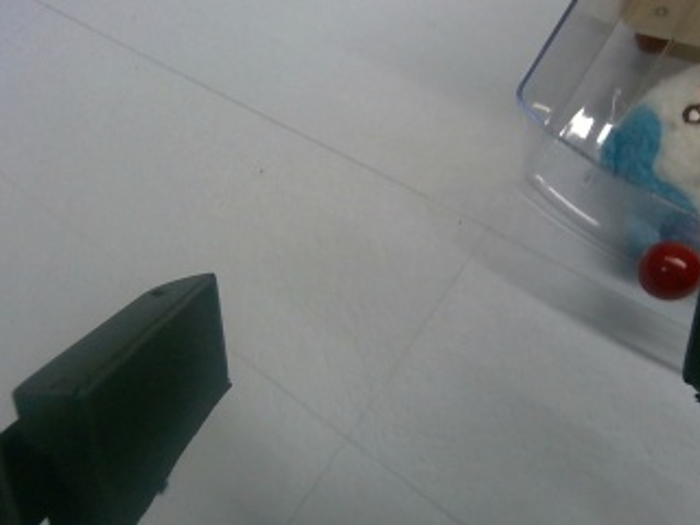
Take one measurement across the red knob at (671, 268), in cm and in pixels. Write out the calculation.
Actual size ≈ 1.6 cm
Opposite edges: (671, 243), (671, 298)
Size in pixels = 298 − 243 = 55 px
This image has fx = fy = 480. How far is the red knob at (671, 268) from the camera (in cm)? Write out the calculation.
Depth = focal length × actual size / size in pixels = 480 × 1.6 / 55 = 14.0 cm
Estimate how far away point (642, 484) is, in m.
0.142
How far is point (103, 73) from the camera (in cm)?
25.1
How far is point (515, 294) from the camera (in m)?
0.172
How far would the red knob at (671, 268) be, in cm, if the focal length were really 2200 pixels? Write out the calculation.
Depth = focal length × actual size / size in pixels = 2200 × 1.6 / 55 = 64.0 cm
